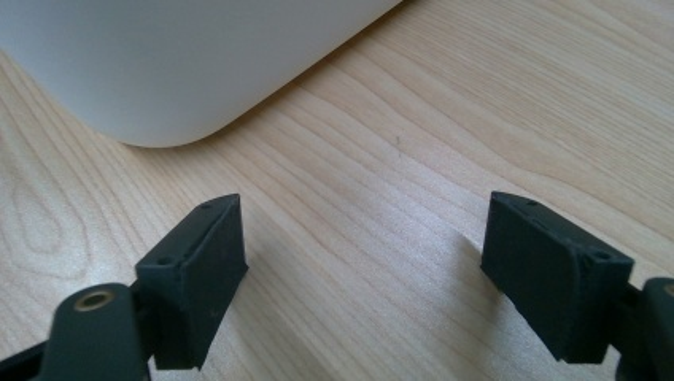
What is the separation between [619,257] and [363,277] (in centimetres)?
6.1

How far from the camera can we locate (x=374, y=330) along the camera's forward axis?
9.6 cm

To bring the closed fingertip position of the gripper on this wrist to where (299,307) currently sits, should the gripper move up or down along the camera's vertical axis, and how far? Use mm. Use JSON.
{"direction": "down", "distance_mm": 27}

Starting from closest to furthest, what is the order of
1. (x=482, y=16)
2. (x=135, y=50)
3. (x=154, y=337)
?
(x=154, y=337), (x=135, y=50), (x=482, y=16)

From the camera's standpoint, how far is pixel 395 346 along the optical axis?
0.094 m

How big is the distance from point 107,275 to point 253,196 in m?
0.049

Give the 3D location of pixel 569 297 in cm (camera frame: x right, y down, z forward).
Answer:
(4.3, 2.0, 6.3)

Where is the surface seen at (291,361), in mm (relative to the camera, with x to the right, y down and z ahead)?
(-12, 46, 91)

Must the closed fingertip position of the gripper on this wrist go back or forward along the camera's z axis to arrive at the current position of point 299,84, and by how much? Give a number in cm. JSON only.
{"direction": "forward", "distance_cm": 2.9}

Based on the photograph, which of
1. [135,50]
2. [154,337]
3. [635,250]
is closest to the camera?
[154,337]

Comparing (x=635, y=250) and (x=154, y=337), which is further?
(x=635, y=250)

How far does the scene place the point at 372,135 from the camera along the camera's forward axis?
0.423 ft

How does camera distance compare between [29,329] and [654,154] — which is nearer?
[29,329]

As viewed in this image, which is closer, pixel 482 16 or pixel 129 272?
pixel 129 272

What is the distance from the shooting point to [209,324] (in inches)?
2.72

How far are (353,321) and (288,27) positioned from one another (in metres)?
0.094

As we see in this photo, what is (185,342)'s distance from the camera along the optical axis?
0.062 metres

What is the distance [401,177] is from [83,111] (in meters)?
0.101

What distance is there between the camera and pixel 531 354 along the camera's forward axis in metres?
0.093

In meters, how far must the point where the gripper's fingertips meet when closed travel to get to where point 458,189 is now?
0.034

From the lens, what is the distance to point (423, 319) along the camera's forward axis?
0.097m

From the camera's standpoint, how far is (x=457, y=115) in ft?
0.441

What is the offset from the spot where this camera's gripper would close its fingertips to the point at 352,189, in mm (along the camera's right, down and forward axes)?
(-4, -7, 5)

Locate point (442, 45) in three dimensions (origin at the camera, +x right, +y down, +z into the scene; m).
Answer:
(0.048, -0.065, 0.154)

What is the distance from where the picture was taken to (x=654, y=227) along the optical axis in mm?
112

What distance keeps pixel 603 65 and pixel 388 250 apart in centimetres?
13.0

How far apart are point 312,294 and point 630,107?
145 mm
